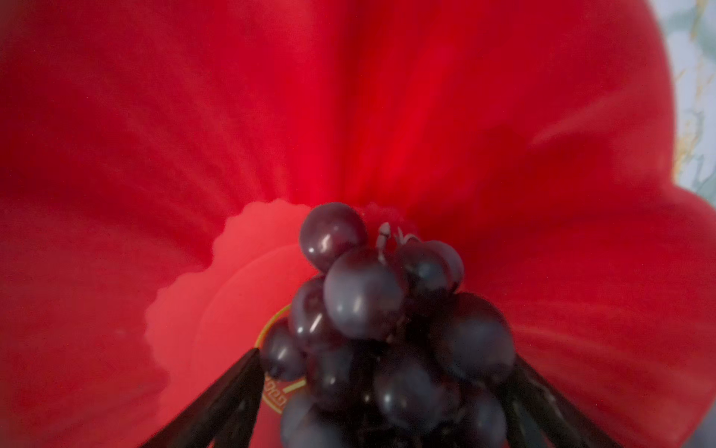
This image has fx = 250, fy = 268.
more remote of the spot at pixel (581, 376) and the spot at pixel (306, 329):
The spot at pixel (581, 376).
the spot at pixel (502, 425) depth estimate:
69 mm.
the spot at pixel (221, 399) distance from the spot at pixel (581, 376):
121 mm.
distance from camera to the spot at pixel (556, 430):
59 mm.
